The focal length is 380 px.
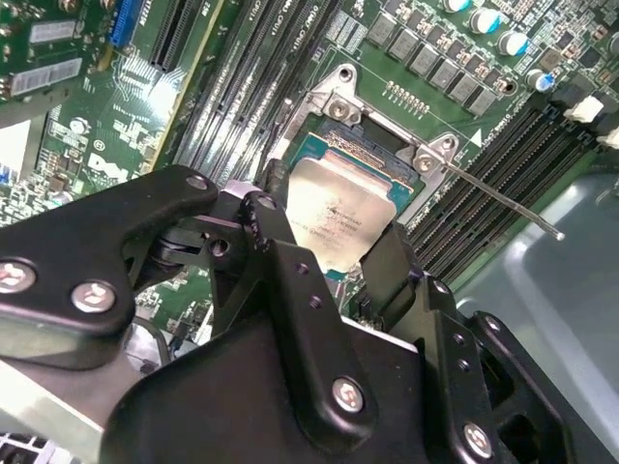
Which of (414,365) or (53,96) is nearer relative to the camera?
(414,365)

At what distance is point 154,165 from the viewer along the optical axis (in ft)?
0.499

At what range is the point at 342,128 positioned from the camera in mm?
169

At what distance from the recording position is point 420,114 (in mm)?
169

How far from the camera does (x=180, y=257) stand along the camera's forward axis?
0.100 meters

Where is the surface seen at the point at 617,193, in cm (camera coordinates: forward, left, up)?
(16.2, -13.2, 1.5)

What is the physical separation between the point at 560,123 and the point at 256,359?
0.541 ft

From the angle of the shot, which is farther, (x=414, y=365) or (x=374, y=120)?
(x=374, y=120)

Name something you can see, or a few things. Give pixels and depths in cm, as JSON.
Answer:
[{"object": "thin lever", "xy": [503, 200], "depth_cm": 17.9}]

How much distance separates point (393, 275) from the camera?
0.439 ft

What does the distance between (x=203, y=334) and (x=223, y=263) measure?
0.156m

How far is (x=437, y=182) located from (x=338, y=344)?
13.3 cm

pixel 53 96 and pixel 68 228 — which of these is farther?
pixel 53 96

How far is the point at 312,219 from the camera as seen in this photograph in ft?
0.479

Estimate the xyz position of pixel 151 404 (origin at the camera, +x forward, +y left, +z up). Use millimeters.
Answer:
(53, 22, -24)

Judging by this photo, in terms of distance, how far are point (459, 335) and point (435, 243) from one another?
0.111 meters

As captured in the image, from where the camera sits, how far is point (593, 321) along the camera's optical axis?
0.146m

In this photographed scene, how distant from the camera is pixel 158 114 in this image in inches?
6.85
